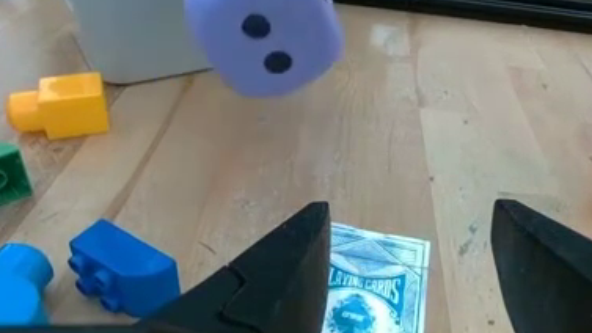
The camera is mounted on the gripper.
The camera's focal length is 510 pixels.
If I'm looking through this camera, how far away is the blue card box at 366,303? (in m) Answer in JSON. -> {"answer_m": 0.242}
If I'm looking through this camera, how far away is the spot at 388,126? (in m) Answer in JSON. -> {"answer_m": 0.390}
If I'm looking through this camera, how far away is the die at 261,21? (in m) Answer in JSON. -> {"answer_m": 0.317}
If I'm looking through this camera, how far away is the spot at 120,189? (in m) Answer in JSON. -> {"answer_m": 0.326}
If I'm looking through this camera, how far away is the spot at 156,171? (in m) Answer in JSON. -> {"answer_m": 0.338}
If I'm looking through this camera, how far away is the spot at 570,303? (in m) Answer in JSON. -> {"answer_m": 0.069}
